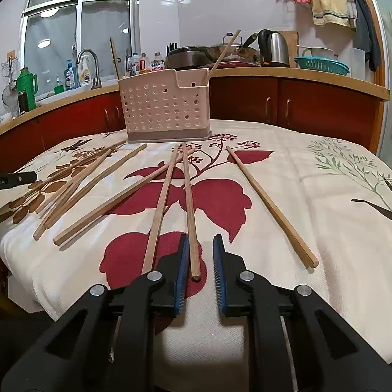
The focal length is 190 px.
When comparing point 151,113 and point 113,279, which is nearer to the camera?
point 113,279

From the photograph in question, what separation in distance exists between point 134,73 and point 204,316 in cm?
162.2

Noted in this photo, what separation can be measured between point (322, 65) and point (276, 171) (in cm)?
82.2

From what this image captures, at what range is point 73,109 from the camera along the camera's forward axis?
2.332ft

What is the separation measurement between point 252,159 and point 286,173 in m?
0.061

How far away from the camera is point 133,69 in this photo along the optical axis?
3.907ft

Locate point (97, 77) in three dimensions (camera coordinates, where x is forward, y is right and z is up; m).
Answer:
(1.039, -0.741, 0.874)

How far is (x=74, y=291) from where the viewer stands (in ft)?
0.327

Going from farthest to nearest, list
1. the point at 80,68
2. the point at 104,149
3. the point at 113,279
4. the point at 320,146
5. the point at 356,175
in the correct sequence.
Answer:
1. the point at 80,68
2. the point at 104,149
3. the point at 320,146
4. the point at 356,175
5. the point at 113,279

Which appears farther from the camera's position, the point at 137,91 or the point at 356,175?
the point at 137,91

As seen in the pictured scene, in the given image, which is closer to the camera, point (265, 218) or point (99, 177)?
point (265, 218)

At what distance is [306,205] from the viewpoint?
0.535ft

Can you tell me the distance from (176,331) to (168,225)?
0.301 feet

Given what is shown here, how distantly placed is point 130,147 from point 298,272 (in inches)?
14.36

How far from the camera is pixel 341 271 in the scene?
0.095m

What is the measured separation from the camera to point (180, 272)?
0.269 feet

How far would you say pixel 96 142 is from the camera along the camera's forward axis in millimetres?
455

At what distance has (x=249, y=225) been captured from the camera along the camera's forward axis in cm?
14.9

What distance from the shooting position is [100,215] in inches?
6.84

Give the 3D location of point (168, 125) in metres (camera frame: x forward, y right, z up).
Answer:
(0.351, -0.055, 0.141)

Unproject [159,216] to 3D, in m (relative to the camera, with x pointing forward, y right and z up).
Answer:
(0.164, -0.033, -0.018)

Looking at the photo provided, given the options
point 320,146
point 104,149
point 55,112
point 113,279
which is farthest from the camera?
point 55,112

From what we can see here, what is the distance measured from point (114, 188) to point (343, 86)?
26.55 inches
